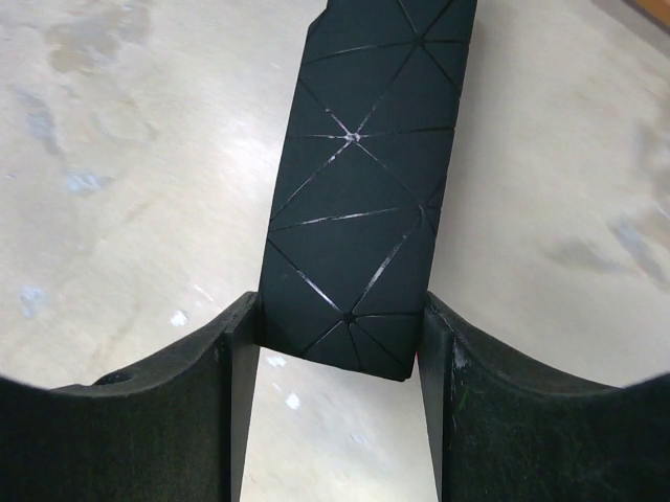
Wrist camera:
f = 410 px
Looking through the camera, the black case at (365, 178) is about 132 millimeters away.
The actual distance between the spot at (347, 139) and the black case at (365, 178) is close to 14 millimeters.
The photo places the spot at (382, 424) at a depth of 200 millimeters.
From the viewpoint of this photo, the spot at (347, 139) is 133 millimeters away.
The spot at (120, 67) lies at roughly 205 millimeters from the camera.
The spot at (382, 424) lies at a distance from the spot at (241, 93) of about 175 millimeters.
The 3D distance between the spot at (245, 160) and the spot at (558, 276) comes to 157 millimeters.
